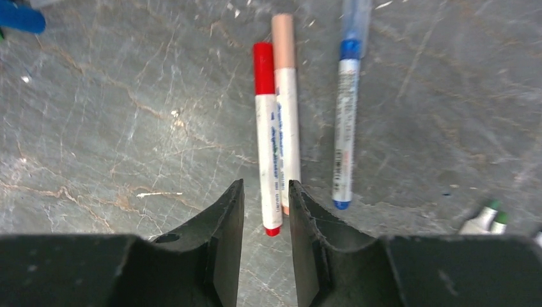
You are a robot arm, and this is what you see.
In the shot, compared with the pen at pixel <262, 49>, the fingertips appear lower.
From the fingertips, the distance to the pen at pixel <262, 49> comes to 8 cm.
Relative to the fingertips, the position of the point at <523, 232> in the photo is lower.
